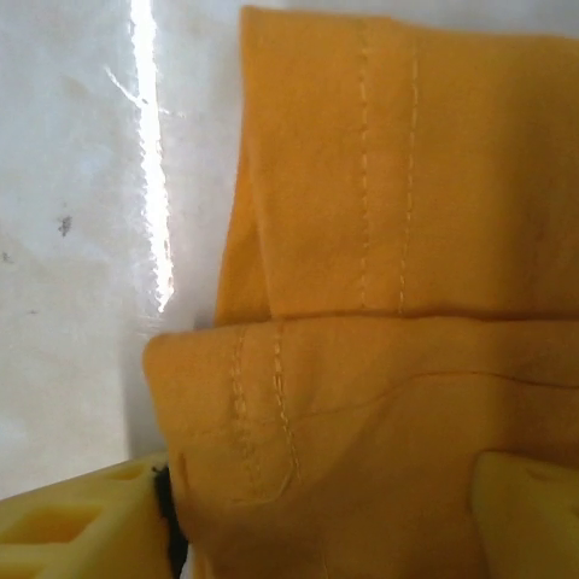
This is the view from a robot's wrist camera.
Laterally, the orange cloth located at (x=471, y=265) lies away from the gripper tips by 2.1 cm to the right.
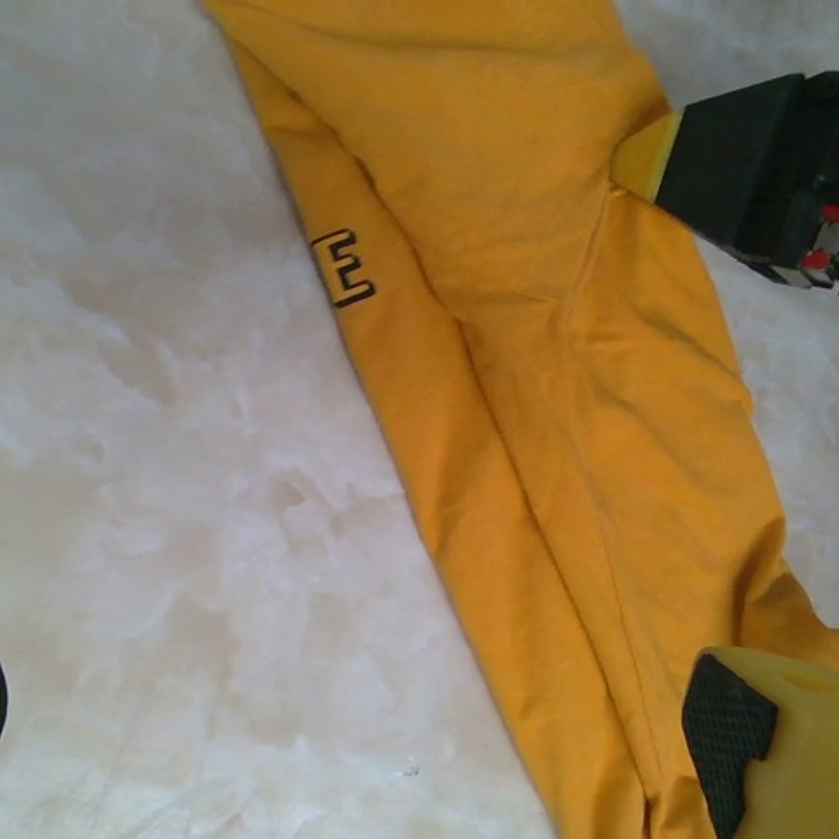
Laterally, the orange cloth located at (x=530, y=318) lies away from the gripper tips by 7.2 cm to the right.
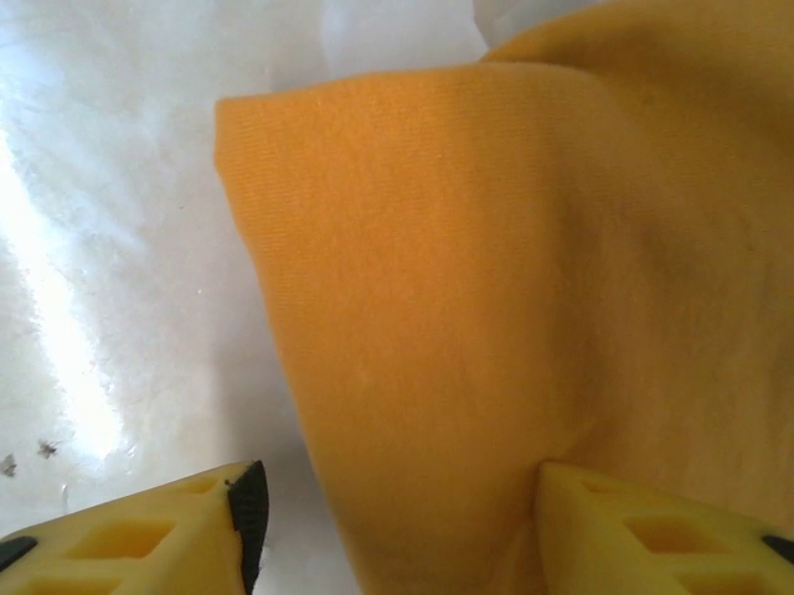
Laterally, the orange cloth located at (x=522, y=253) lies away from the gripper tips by 2.2 cm to the right.
